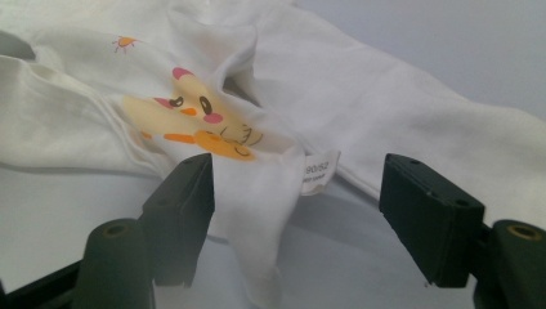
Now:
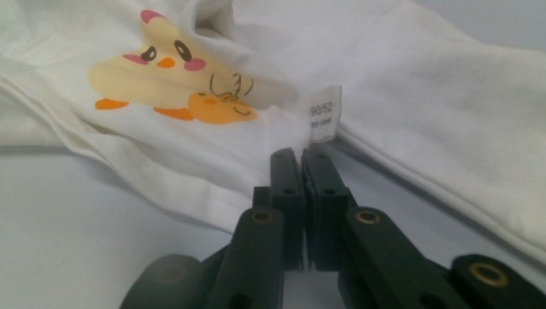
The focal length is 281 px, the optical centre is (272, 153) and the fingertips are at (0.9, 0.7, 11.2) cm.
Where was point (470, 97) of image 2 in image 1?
[460, 147]
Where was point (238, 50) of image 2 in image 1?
[256, 110]
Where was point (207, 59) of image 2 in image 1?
[225, 115]
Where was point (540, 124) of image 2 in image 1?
[521, 172]
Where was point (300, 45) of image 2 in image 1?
[310, 99]
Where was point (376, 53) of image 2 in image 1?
[377, 107]
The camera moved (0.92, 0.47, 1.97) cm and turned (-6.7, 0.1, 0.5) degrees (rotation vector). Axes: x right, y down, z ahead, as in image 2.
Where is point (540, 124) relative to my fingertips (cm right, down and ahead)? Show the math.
In image 1: (521, 172)
Lens distortion: small
With the camera's turn undone = (521, 172) rotated by (6.7, -0.1, -0.5) degrees = (520, 137)
Parallax in x = 520 - 540 = -20 px
Pixels from centre = 520 - 272 = 248 px
Depth = (focal length × move right - pixels from centre × move ahead) / parallax = (281 × 0.92 - 248 × 1.97) / (-20) = (258.52 - 488.56) / (-20) = -230.04 / (-20) = 11.5 cm
Right of the camera = (x - centre x) × depth / focal length = (540 - 272) × 11.5 / 281 = 11.0 cm
Down from the camera = (y - centre y) × depth / focal length = (124 - 153) × 11.5 / 281 = -1.2 cm
Offset = (right, down, depth) - fingertips = (11.0, -1.2, 11.5) - (0.9, 0.7, 11.2) = (10.1, -1.9, 0.3) cm
Would closing now pinch that exact spot? no
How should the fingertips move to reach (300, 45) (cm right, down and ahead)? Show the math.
In image 1: (310, 99)
Lens distortion: small
With the camera's turn undone = (310, 99) rotated by (6.7, -0.1, -0.5) degrees = (310, 64)
Parallax in y = 64 - 45 = 19 px
Pixels from centre = 64 - 153 = -89 px
Depth = (focal length × move down - pixels from centre × move ahead) / parallax = (281 × 0.47 - (-89) × 1.97) / 19 = (132.07 - (-175.33)) / 19 = 307.4 / 19 = 16.2 cm
Right of the camera = (x - centre x) × depth / focal length = (300 - 272) × 16.2 / 281 = 1.6 cm
Down from the camera = (y - centre y) × depth / focal length = (45 - 153) × 16.2 / 281 = -6.2 cm
Offset = (right, down, depth) - fingertips = (1.6, -6.2, 16.2) - (0.9, 0.7, 11.2) = (0.7, -6.9, 5.0) cm
Would closing now pinch that exact spot? no
